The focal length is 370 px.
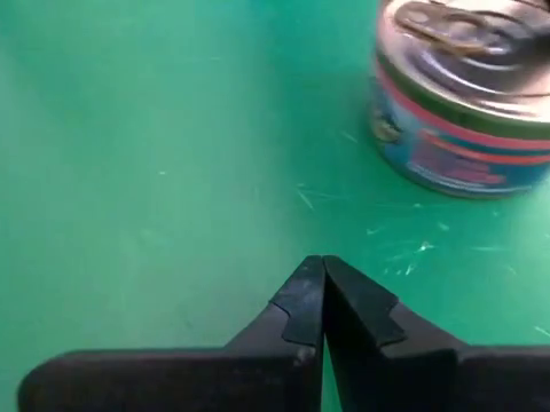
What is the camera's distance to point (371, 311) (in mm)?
69

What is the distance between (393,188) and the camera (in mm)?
142

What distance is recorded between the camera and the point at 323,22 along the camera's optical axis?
8.03 inches

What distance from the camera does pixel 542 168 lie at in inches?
4.82

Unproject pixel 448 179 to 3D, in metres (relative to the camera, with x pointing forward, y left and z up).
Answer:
(0.132, -0.063, 0.010)

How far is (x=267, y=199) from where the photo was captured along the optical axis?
0.142 m

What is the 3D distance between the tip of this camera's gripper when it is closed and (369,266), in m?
0.024

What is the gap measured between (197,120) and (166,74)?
0.124ft

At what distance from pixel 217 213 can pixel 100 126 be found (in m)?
0.073

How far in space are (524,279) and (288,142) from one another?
0.328 feet

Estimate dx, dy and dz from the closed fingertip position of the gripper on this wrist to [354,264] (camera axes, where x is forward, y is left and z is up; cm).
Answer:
(1.7, -1.2, -0.1)

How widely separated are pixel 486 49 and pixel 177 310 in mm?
132

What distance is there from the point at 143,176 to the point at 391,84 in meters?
0.100

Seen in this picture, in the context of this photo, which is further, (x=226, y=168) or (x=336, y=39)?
(x=336, y=39)

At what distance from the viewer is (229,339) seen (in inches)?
4.54

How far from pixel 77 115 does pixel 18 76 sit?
0.161 feet

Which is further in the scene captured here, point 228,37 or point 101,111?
point 228,37

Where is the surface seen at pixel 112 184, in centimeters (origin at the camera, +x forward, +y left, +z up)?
(15.0, 6.4, 0.8)

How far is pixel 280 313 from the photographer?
0.230ft

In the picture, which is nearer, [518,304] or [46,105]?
[518,304]

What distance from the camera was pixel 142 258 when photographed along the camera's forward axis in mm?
132

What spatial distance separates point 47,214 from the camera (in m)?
0.144

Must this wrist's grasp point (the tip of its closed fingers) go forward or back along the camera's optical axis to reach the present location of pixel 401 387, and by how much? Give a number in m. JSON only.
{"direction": "back", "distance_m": 0.059}

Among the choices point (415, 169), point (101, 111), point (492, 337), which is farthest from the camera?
point (101, 111)

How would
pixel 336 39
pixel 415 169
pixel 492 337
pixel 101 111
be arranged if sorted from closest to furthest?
pixel 492 337 < pixel 415 169 < pixel 101 111 < pixel 336 39

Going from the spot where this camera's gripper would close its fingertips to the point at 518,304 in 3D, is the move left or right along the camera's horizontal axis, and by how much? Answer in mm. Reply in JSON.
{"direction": "right", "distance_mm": 63}

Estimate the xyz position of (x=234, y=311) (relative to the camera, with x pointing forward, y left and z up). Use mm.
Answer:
(120, 13, -34)
